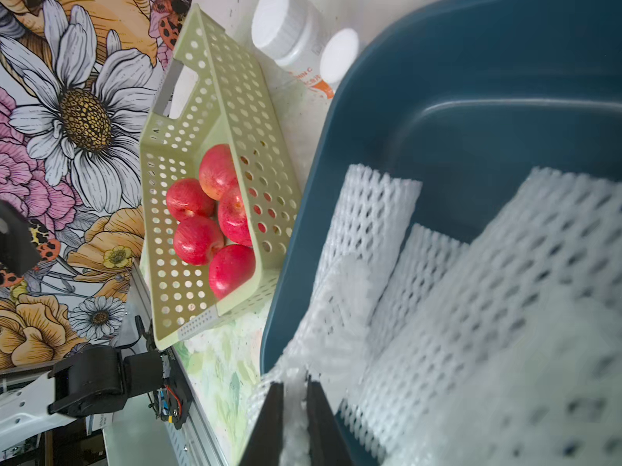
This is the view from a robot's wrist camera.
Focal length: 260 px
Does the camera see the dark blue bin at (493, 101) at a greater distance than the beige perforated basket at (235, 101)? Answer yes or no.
No

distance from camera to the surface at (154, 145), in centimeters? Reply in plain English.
From the lens, the surface at (154, 145) is about 38.8 centimeters away.

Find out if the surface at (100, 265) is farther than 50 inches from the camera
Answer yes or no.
No

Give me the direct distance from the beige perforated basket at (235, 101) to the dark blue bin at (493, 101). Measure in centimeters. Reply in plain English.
The distance of the beige perforated basket at (235, 101) from the dark blue bin at (493, 101) is about 20.0 centimeters.

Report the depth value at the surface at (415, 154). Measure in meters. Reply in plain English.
The z-distance from the camera to the surface at (415, 154) is 0.197 meters.

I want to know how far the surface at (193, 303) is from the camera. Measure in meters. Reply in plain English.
The surface at (193, 303) is at a depth of 0.332 meters.

